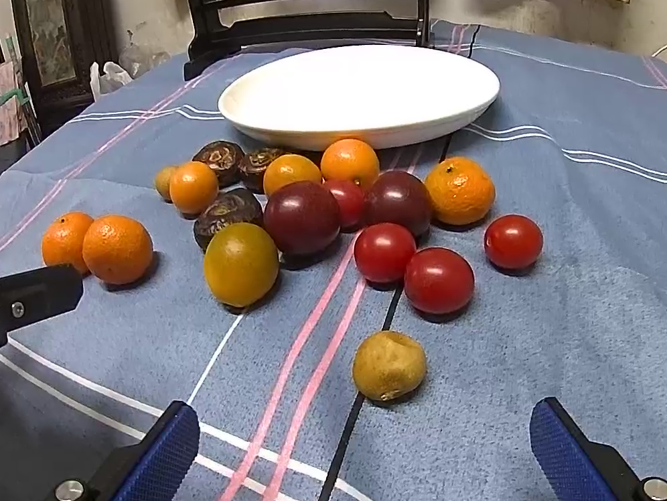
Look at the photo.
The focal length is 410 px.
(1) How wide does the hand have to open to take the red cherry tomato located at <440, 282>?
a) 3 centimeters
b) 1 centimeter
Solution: a)
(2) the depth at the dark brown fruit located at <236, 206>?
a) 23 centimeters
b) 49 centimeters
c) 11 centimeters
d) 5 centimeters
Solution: a)
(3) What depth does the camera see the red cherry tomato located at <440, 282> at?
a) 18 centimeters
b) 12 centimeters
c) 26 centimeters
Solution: a)
